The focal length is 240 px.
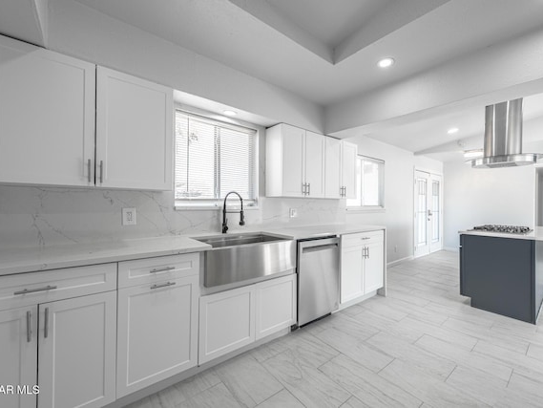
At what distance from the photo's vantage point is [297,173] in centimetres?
295

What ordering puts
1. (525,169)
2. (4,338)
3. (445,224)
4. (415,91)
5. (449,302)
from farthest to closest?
(445,224) > (525,169) > (449,302) > (415,91) > (4,338)

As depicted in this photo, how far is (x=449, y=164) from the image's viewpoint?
21.8ft

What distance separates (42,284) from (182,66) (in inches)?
72.6

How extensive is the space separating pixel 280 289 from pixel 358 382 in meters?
0.90

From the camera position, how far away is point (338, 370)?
6.09ft

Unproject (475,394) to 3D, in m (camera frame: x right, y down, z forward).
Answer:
(1.38, 1.28, 1.59)

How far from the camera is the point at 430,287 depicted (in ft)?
12.1

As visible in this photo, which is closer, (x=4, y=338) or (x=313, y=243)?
(x=4, y=338)

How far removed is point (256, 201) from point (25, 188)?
6.38 feet

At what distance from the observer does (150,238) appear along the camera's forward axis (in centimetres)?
212

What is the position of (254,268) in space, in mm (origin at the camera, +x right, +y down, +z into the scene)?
(-137, 524, 1990)

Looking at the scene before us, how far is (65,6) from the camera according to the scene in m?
1.64

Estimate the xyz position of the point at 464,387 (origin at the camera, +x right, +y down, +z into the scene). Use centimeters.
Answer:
(135, 128, 165)

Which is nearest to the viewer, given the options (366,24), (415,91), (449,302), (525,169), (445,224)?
(366,24)

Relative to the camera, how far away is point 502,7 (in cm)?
157

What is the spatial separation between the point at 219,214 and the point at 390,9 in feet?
7.55

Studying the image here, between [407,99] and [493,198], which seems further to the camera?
[493,198]

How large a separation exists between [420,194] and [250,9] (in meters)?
5.82

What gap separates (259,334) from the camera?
82.3 inches

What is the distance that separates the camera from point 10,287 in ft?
3.86

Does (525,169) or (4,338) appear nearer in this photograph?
(4,338)

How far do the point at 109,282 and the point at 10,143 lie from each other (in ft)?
3.10
